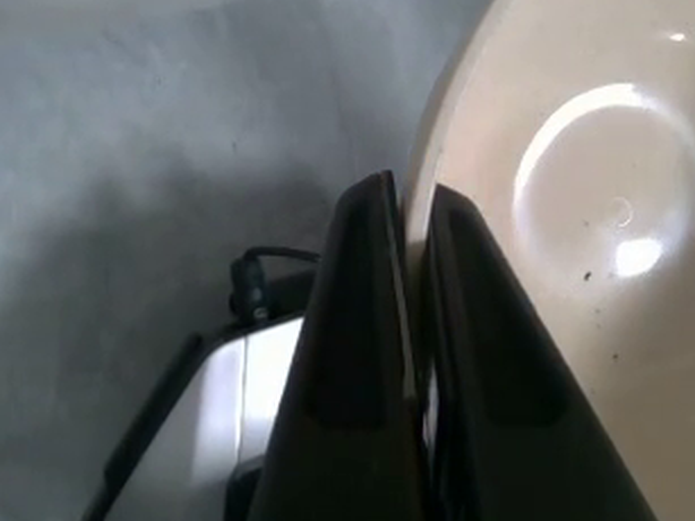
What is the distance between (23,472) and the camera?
693 millimetres

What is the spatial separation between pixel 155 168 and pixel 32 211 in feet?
0.390

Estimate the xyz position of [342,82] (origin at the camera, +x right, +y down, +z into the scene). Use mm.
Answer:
(-6, -192, 792)

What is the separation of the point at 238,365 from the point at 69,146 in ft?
1.026

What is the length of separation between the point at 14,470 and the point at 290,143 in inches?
16.21

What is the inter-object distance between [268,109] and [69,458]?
0.394 metres

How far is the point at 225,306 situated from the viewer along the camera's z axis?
753 mm

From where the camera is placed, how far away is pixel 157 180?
2.374 ft

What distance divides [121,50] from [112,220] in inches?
6.47

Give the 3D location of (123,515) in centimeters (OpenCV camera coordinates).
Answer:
(-15.3, 17.3, 50.9)

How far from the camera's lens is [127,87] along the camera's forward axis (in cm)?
71.2

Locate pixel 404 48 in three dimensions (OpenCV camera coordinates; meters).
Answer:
(0.062, -0.237, 0.817)

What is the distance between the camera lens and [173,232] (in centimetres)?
73.1

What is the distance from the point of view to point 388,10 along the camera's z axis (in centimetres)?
81.1

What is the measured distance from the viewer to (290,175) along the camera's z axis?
0.772 meters

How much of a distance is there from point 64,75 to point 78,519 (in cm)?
42.2

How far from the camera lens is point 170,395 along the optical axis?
51.6cm

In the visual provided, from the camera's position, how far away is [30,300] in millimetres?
686
